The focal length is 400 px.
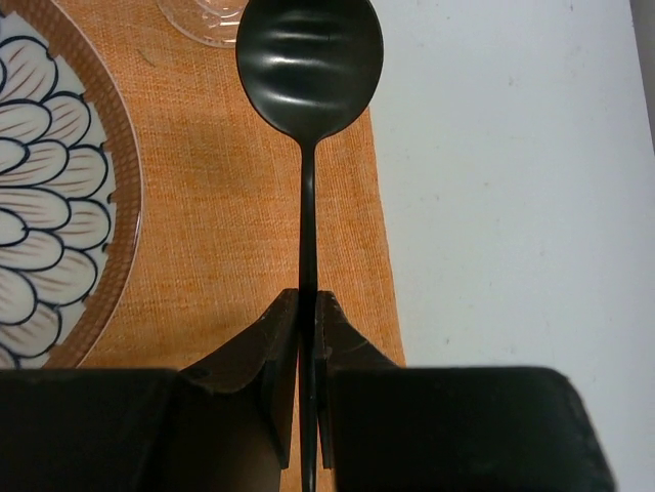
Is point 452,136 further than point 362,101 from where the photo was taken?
Yes

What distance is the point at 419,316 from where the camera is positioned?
259 millimetres

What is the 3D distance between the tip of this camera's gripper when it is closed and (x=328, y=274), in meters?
0.07

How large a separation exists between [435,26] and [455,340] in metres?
0.22

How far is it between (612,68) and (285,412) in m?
0.45

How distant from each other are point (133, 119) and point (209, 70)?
4.7 centimetres

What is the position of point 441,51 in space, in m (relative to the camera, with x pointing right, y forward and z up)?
(0.080, 0.286, 0.144)

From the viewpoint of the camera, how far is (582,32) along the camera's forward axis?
360mm

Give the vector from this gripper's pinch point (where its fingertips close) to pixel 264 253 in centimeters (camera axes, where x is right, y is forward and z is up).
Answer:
(-2.8, 5.8, 1.5)

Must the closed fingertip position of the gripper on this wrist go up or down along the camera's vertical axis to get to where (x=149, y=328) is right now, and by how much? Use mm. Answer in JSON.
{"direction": "down", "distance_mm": 19}

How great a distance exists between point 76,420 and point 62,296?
0.508 ft

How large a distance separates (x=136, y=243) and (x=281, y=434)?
10.7 cm

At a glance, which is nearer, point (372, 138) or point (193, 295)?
point (193, 295)

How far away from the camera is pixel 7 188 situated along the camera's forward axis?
16.3 cm

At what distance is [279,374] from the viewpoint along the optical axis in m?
0.07

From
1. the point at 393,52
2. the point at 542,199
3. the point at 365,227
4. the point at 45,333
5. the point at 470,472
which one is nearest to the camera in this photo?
the point at 470,472

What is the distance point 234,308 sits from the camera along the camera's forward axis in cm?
19.9

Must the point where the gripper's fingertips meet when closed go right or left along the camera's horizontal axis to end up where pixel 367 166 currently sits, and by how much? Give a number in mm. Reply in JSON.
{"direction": "right", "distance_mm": 27}

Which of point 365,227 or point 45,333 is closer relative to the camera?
point 45,333

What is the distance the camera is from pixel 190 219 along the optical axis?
0.20 meters

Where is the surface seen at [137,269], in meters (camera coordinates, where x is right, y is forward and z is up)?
(-0.089, 0.185, -0.008)

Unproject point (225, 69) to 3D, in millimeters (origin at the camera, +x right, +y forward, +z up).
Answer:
(-55, 210, 96)

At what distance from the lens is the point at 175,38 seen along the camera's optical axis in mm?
201

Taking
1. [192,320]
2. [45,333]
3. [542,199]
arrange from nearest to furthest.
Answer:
[45,333], [192,320], [542,199]

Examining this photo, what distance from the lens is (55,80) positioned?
0.16 meters

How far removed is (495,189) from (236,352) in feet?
0.87

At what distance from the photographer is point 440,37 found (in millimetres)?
287
